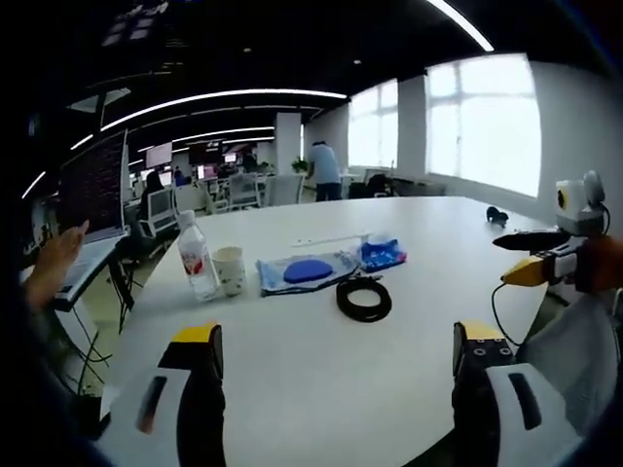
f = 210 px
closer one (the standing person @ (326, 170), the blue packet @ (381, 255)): blue packet
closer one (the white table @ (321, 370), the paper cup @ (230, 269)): white table
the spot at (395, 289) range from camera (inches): 15.9
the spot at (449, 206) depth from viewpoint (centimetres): 121.8
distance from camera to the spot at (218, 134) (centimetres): 482.4
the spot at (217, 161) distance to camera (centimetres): 280.5
